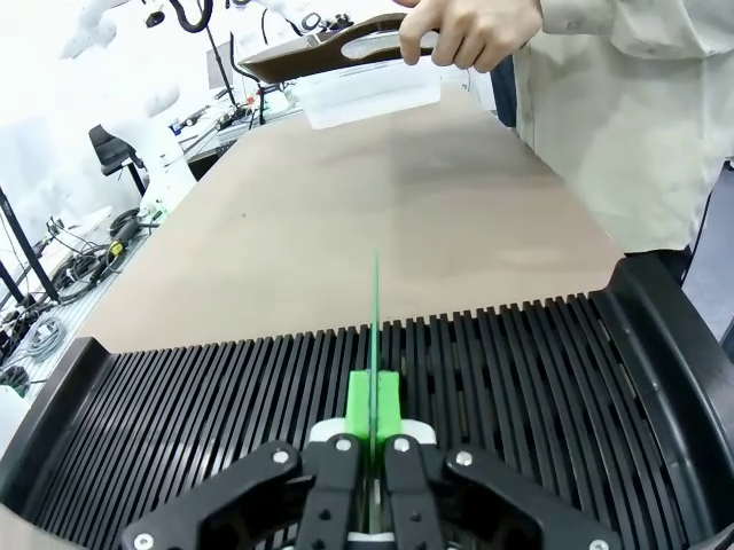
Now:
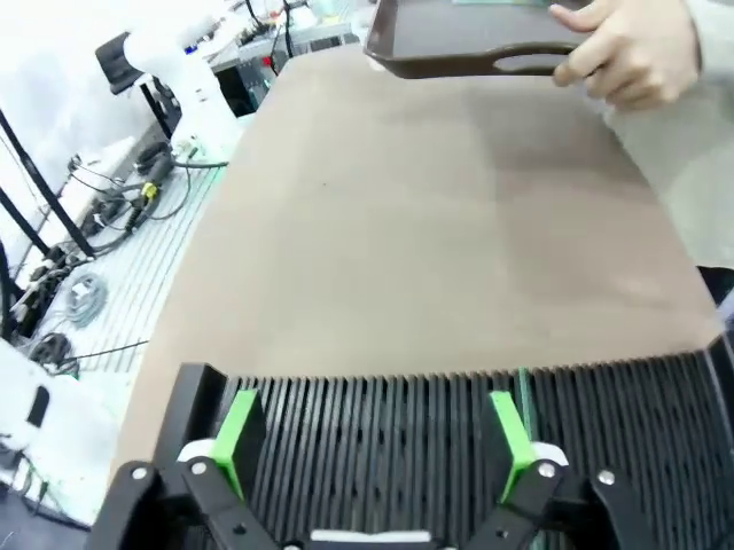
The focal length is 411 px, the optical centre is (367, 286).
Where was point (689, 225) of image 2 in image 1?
[609, 209]
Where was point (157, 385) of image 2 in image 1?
hidden
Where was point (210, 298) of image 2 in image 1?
[128, 307]
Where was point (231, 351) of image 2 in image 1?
[131, 344]
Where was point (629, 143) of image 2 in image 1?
[539, 148]
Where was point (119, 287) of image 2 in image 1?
[77, 328]
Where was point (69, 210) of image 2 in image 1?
[45, 265]
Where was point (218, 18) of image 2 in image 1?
[203, 106]
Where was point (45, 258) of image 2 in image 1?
[18, 305]
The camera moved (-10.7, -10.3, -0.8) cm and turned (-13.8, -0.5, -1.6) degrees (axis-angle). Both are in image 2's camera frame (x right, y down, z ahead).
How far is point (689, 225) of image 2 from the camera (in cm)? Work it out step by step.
In image 1: (609, 209)
Lens distortion: too large to triangulate
Depth ~ 39.2 cm
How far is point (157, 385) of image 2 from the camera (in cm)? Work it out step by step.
In image 1: hidden, so can't triangulate
Depth ~ 38.3 cm
